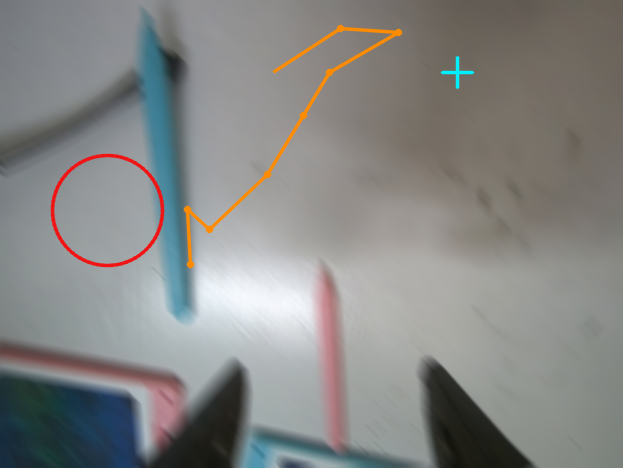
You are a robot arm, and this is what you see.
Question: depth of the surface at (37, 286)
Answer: 14.0 cm

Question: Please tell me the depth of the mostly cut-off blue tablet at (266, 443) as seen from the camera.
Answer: 16.4 cm

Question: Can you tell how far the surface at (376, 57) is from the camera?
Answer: 9.3 cm

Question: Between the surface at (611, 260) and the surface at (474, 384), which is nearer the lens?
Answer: the surface at (611, 260)

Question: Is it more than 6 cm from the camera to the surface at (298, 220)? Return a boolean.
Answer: true

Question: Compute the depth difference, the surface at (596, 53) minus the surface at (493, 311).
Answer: -4.0 cm

